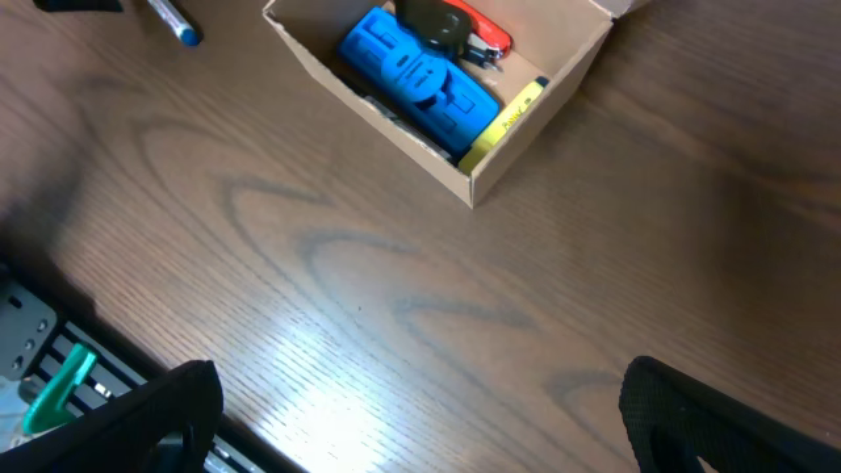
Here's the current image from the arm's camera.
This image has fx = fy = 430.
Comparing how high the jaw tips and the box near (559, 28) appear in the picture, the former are lower.
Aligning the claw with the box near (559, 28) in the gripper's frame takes 102 mm right and 80 mm up.
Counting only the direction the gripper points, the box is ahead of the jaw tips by 274 mm.
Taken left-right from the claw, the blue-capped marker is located 222 mm left.
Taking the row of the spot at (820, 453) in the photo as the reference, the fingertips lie above it.
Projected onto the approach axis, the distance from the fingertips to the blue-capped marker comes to 366 mm.
